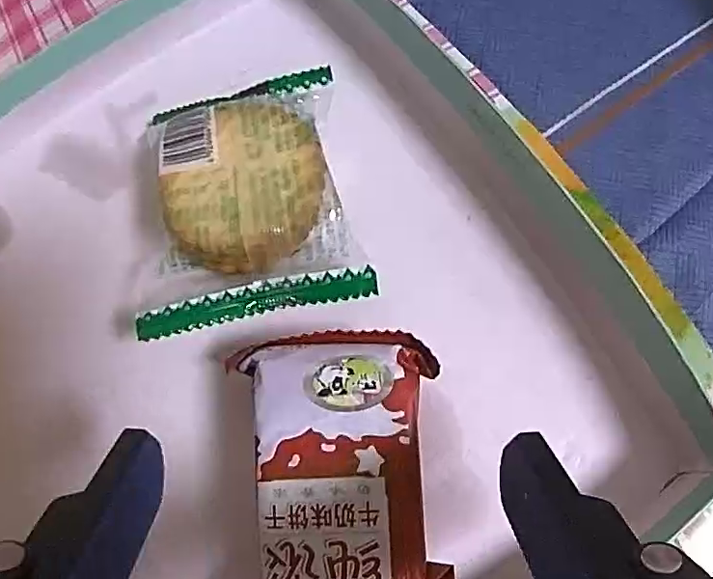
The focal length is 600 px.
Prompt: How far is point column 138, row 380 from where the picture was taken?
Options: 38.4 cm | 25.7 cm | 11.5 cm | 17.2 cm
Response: 17.2 cm

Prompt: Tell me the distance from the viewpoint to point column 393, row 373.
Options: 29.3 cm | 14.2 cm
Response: 14.2 cm

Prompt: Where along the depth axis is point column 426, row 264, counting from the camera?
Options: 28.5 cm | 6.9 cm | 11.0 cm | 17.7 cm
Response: 17.7 cm

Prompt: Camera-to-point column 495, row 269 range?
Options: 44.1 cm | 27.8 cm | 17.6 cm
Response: 17.6 cm

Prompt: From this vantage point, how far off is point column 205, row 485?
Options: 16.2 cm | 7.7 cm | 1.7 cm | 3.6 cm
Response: 16.2 cm

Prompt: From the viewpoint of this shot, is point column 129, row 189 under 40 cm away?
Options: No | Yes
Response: Yes

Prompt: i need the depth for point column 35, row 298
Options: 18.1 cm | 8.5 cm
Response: 18.1 cm

